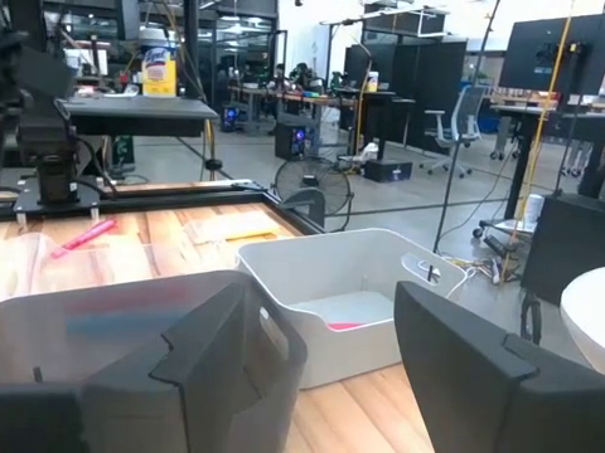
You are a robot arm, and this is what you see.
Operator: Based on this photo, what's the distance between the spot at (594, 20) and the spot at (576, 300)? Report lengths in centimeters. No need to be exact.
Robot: 288 centimeters
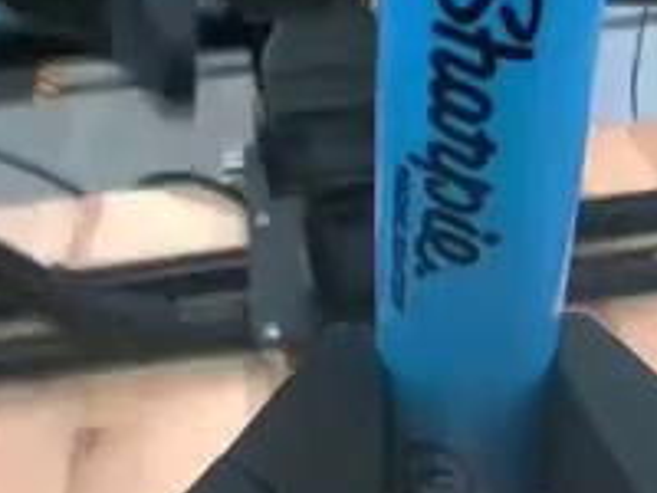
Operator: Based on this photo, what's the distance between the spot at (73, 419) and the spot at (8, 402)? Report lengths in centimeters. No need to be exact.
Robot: 4 centimeters
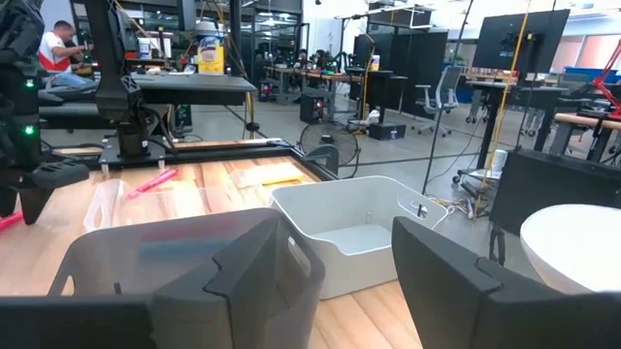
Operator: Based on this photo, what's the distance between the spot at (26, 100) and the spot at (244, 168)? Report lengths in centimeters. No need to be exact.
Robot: 40 centimeters
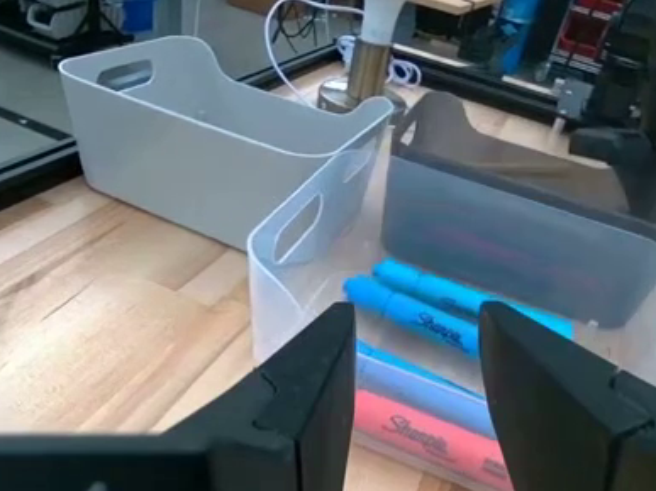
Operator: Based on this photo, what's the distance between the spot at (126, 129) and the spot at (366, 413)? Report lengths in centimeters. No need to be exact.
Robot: 22 centimeters
